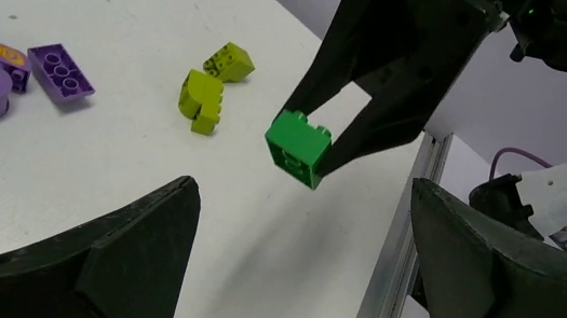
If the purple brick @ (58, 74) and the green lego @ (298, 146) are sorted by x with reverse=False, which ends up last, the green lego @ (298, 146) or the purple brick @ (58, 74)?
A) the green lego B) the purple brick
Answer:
A
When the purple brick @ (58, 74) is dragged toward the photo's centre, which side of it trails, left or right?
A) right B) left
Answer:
B
